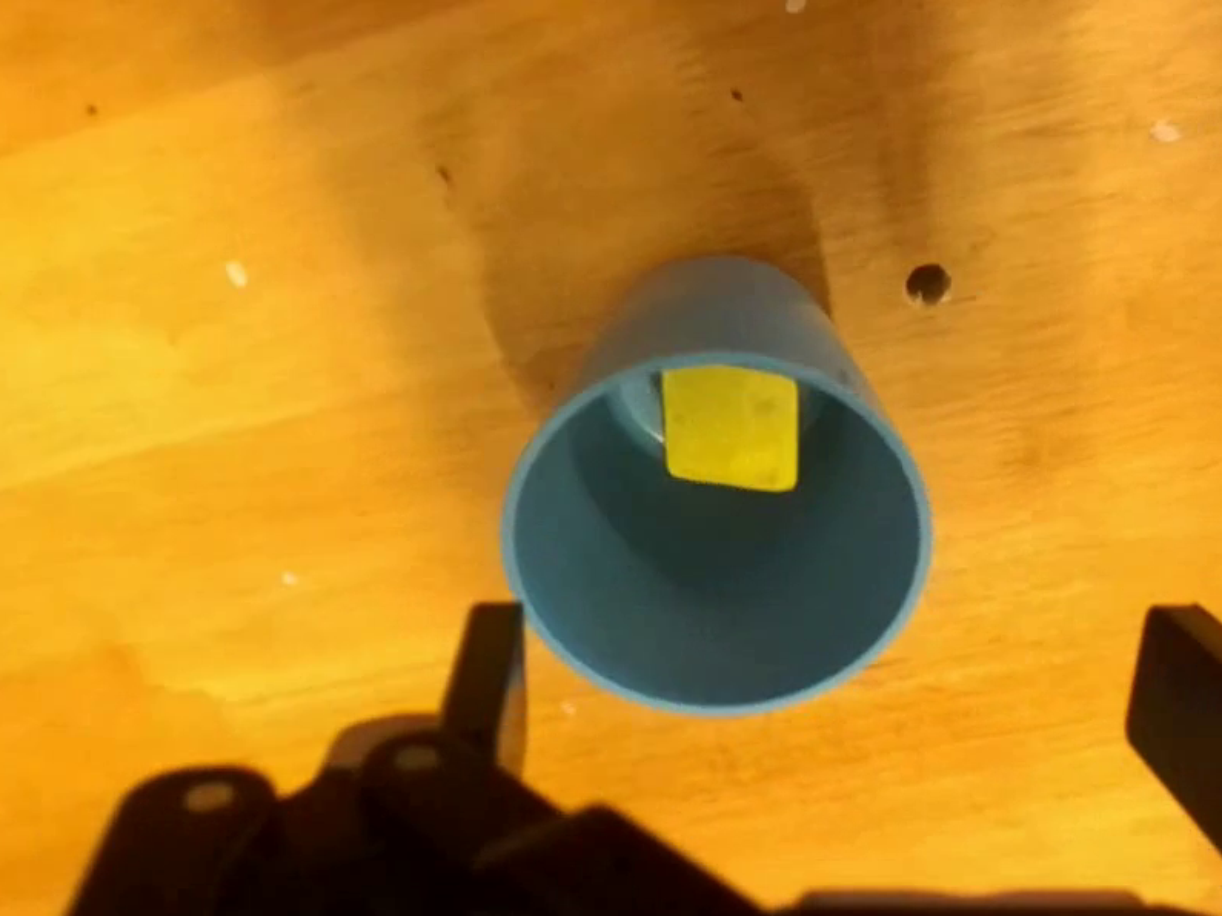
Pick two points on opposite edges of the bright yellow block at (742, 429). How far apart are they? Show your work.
Actual span ≈ 2.9 cm
Opposite edges: (661, 429), (800, 429)
Span in the image = 800 - 661 = 139 px
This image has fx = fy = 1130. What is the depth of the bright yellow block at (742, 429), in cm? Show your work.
Depth = focal length · actual span / span in the image = 1130 · 2.9 / 139 = 23.6 cm
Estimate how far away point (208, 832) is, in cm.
10.0
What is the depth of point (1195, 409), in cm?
26.6
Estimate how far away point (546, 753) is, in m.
0.34
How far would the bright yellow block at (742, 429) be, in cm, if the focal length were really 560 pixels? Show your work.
Depth = focal length · actual span / span in the image = 560 · 2.9 / 139 = 11.7 cm
